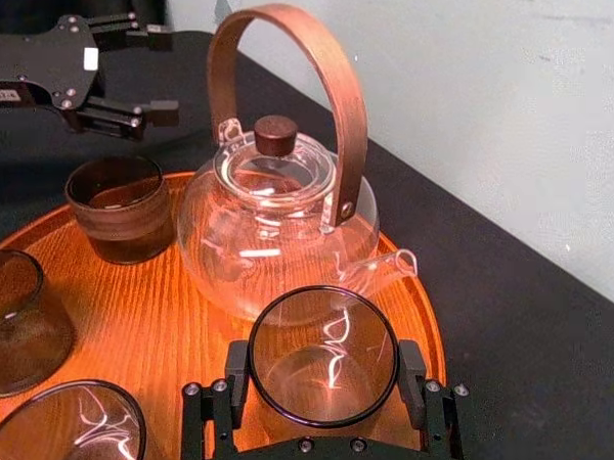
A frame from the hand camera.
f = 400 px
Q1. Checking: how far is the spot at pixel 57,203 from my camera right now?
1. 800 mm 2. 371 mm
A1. 2

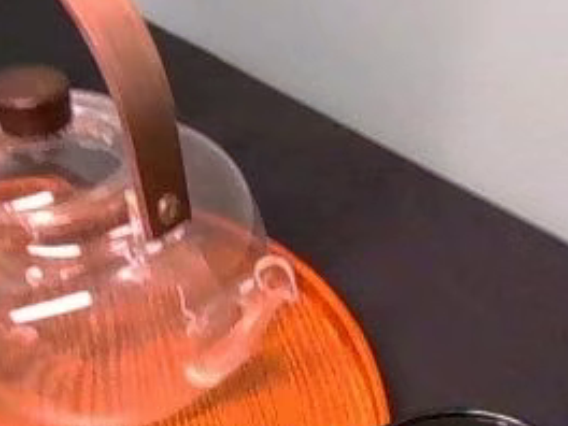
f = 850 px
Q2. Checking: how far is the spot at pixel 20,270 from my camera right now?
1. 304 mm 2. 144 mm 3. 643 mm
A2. 1

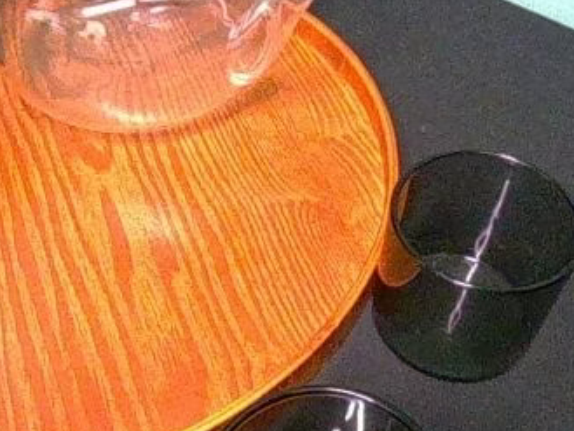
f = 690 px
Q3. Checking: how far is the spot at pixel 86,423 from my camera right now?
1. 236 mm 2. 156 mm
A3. 1

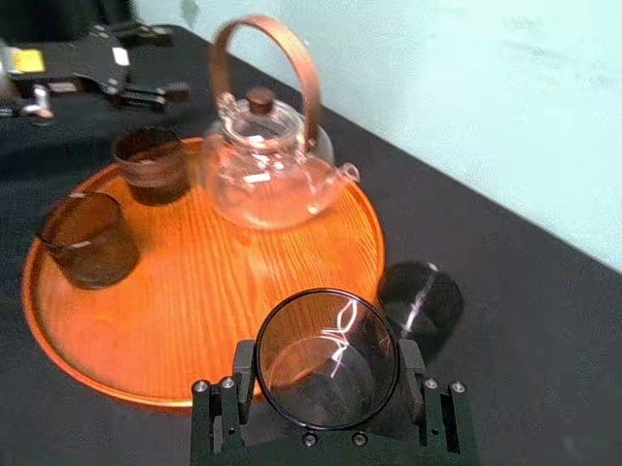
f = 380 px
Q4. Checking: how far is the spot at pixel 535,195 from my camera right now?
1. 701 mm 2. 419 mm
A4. 2

